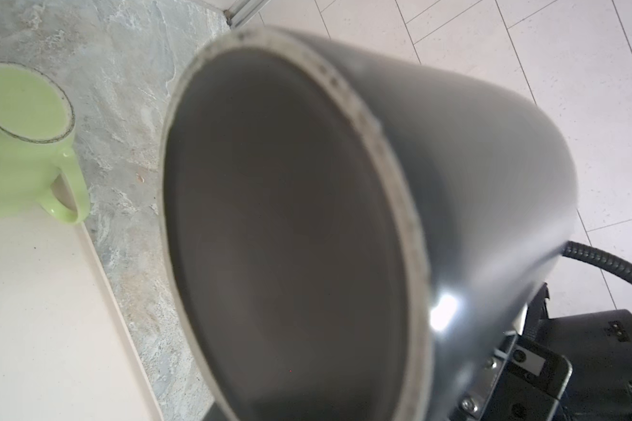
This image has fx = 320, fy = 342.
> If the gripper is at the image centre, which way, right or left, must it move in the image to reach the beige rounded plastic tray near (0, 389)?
left
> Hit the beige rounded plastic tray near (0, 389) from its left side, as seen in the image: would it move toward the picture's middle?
yes
